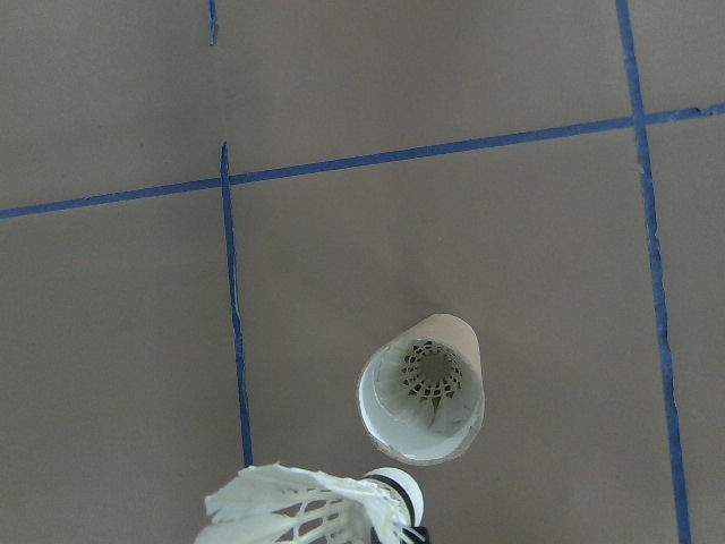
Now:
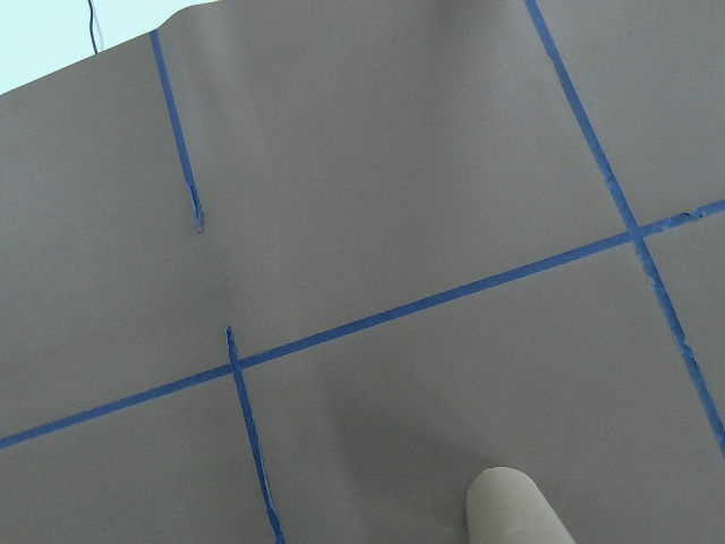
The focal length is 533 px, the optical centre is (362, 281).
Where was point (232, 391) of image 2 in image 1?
[218, 203]
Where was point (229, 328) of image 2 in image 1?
[224, 144]
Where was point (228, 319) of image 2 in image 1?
[224, 135]
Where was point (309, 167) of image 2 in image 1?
out of view
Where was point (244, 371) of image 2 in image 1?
[232, 187]
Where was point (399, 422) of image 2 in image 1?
[366, 259]
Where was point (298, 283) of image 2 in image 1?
[298, 112]
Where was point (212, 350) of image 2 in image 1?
[205, 162]
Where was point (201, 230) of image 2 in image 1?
[213, 42]
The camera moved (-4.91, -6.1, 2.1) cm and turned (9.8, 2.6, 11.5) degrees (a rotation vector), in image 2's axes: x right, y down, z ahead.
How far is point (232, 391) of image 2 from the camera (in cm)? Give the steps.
Match in image 1: (218, 203)
Lens distortion: small
With the camera's turn undone = (218, 203) rotated by (-9.8, -2.6, -11.5) degrees = (189, 327)
Disparity in y = 327 − 391 = -64 px
Pixels from centre = 327 − 281 = 46 px
Depth = (focal length × move down − pixels from centre × move ahead) / disparity = (533 × (-6.1) − 46 × 2.1) / (-64) = (-3251.3 − 96.6) / (-64) = -3347.9 / (-64) = 52.3 cm
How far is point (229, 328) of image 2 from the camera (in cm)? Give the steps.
Match in image 1: (224, 144)
Lens distortion: small
With the camera's turn undone = (224, 144) rotated by (-9.8, -2.6, -11.5) degrees = (186, 268)
Disparity in y = 268 − 328 = -60 px
Pixels from centre = 268 − 281 = -13 px
Depth = (focal length × move down − pixels from centre × move ahead) / disparity = (533 × (-6.1) − (-13) × 2.1) / (-60) = (-3251.3 − (-27.3)) / (-60) = -3224 / (-60) = 53.7 cm
